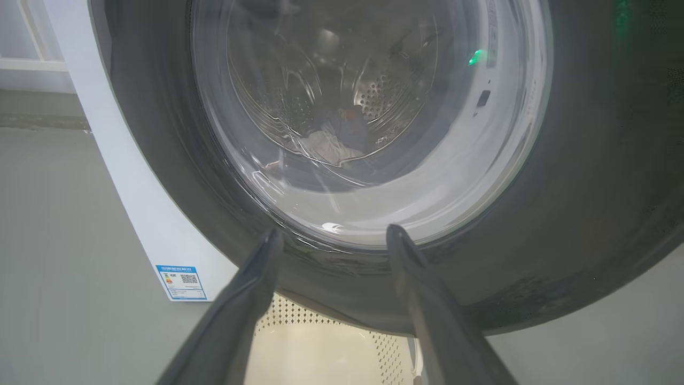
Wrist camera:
<question>Of the two, pixel (85, 53) and pixel (155, 233), which one is farther back?</question>
<answer>pixel (155, 233)</answer>
<question>So how far away from us is pixel (79, 246) in this picture, in mm?</question>
<answer>about 581 mm</answer>
<question>Between pixel (126, 77) and pixel (489, 38), what's closest to the camera?</question>
<answer>pixel (126, 77)</answer>
<question>Distance from camera to pixel (189, 268): does it exceed 800 mm? Answer yes or no.</question>
<answer>no</answer>
